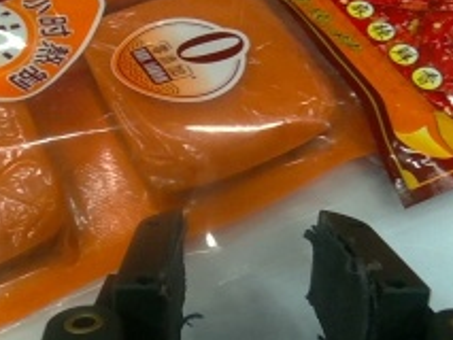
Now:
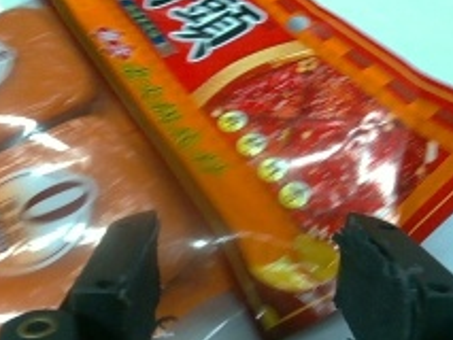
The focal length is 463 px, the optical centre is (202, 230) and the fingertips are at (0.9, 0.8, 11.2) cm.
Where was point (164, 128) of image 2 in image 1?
[299, 4]
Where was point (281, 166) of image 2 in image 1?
[412, 52]
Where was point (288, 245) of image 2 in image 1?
[425, 118]
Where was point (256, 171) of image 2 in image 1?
[388, 53]
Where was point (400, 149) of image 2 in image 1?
out of view
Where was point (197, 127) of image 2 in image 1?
[328, 9]
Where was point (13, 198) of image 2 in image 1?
[166, 41]
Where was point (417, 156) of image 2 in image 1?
out of view
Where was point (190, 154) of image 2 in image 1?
[326, 29]
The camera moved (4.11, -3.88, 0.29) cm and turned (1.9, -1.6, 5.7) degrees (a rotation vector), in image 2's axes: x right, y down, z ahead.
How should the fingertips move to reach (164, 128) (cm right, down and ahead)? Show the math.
Match in image 1: (299, 4)
Lens distortion: small
Corrected for the turn = (299, 4) rotated by (-1.9, 1.6, -5.7) degrees = (289, 13)
Disparity in x = 289 - 164 = 125 px
Pixels from centre = 289 - 202 = 87 px
Depth = (focal length * move right - pixels from centre * move ahead) / disparity = (463 * 4.11 - 87 * 0.29) / 125 = (1902.93 - 25.23) / 125 = 1877.7 / 125 = 15.0 cm
Right of the camera = (x - centre x) * depth / focal length = (164 - 202) * 15.0 / 463 = -1.2 cm
Down from the camera = (y - centre y) * depth / focal length = (128 - 230) * 15.0 / 463 = -3.3 cm
From the fingertips = (right, down, depth) - fingertips = (-1.2, -3.3, 15.0) - (0.9, 0.8, 11.2) = (-2.1, -4.1, 3.8) cm
Would closing now pinch that exact spot? no
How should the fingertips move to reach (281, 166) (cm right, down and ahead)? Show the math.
Match in image 1: (412, 52)
Lens distortion: small
Corrected for the turn = (412, 52) rotated by (-1.9, 1.6, -5.7) degrees = (407, 47)
Disparity in x = 407 - 281 = 126 px
Pixels from centre = 407 - 202 = 205 px
Depth = (focal length * move right - pixels from centre * move ahead) / disparity = (463 * 4.11 - 205 * 0.29) / 126 = (1902.93 - 59.45) / 126 = 1843.48 / 126 = 14.6 cm
Right of the camera = (x - centre x) * depth / focal length = (281 - 202) * 14.6 / 463 = 2.5 cm
Down from the camera = (y - centre y) * depth / focal length = (166 - 230) * 14.6 / 463 = -2.0 cm
From the fingertips = (right, down, depth) - fingertips = (2.5, -2.0, 14.6) - (0.9, 0.8, 11.2) = (1.6, -2.8, 3.4) cm
Would closing now pinch that exact spot? no
